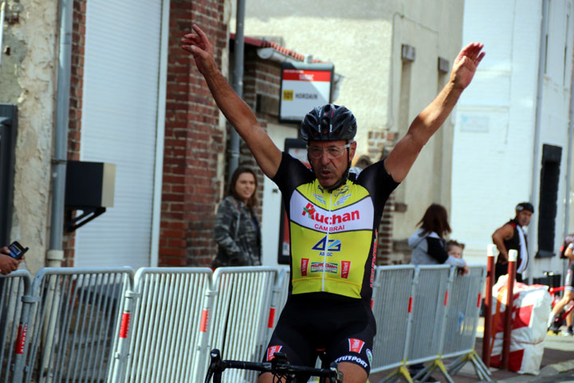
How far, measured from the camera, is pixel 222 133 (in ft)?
75.2

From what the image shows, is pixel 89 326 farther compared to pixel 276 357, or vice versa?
pixel 89 326

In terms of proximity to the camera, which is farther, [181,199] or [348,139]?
[181,199]

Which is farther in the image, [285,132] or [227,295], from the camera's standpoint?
[285,132]

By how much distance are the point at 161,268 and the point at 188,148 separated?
27.8 ft

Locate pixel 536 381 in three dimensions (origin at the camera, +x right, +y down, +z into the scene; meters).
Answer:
(2.74, 2.09, 22.86)

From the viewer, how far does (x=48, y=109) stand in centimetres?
1664

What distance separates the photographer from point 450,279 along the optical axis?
21.3 m

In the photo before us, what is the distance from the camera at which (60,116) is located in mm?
16703

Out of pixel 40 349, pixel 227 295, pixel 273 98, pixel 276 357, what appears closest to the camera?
pixel 276 357

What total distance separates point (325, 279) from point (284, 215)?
11831 millimetres

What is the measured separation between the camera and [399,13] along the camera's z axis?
36.6 m

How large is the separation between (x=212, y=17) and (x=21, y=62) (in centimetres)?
595

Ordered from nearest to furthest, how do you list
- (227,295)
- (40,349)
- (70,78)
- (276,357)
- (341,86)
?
1. (276,357)
2. (40,349)
3. (227,295)
4. (70,78)
5. (341,86)

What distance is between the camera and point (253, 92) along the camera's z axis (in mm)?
27219

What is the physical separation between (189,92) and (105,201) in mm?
4716

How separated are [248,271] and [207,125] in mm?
7254

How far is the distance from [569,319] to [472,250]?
1845 centimetres

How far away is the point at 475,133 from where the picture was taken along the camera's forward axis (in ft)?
172

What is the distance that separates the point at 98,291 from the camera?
39.1 feet

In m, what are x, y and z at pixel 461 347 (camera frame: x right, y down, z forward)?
(1.86, 1.67, 22.20)

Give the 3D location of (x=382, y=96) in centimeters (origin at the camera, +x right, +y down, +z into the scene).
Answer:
(169, -167, 3675)

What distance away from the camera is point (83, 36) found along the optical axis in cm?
1797
